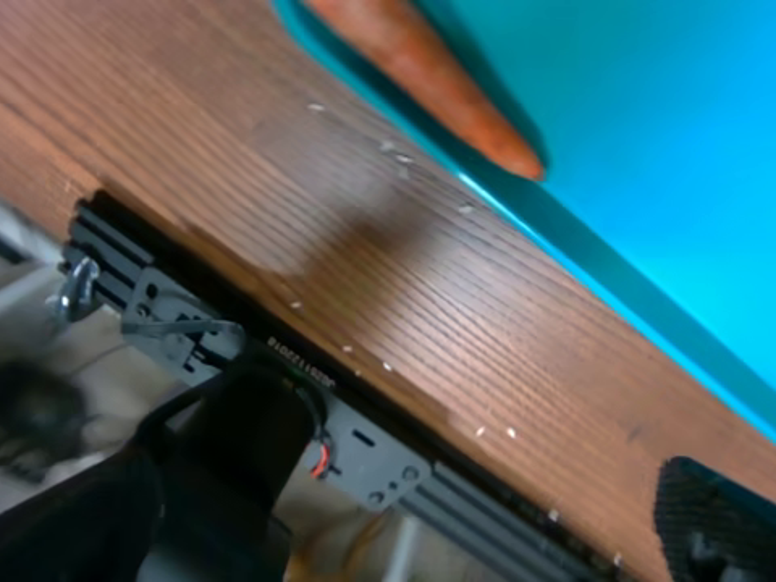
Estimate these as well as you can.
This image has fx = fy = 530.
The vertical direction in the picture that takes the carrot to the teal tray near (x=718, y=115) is down.
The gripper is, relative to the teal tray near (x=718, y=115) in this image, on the left.
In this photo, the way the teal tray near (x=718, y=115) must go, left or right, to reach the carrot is left.
